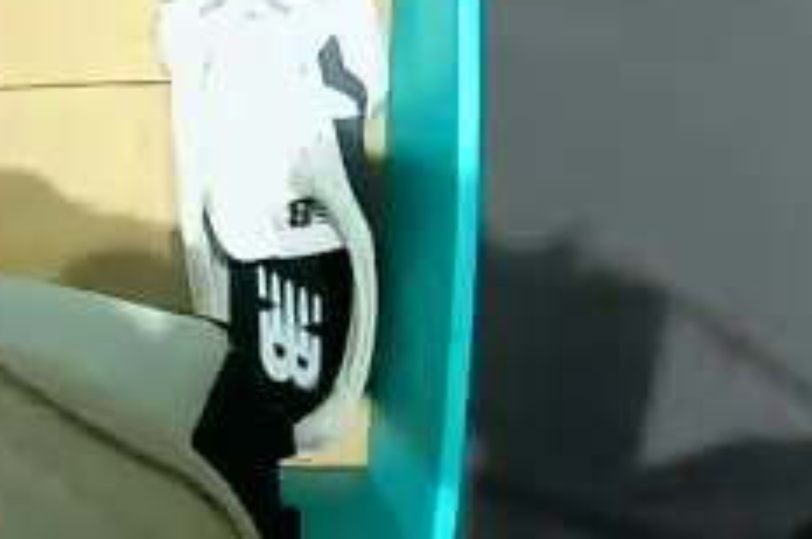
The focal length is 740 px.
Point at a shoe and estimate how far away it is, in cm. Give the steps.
Pixel: (274, 43)
Opposite edges: (176, 161), (360, 139)
Span in pixels = √((360 − 176)² + (161 − 139)²) = 185 px
True span ≈ 8.0 cm
Depth = focal length × true span / span in pixels = 740 × 8.0 / 185 = 32.0 cm
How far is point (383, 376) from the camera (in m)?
0.38
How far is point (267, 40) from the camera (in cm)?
30.1
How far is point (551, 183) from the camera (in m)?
0.40
